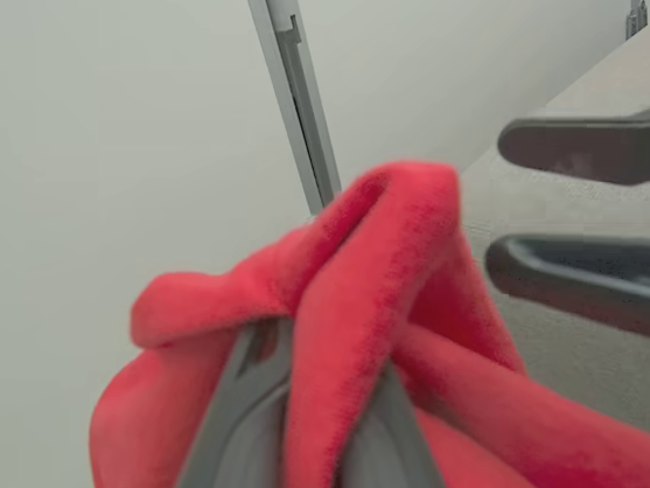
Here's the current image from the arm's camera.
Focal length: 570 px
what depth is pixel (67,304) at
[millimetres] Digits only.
588
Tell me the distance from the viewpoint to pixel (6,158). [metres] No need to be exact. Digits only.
0.52
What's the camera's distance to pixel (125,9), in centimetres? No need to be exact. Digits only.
57
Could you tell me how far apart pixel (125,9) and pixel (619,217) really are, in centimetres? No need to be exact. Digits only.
49
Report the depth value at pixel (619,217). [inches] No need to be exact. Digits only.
17
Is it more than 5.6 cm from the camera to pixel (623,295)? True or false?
true
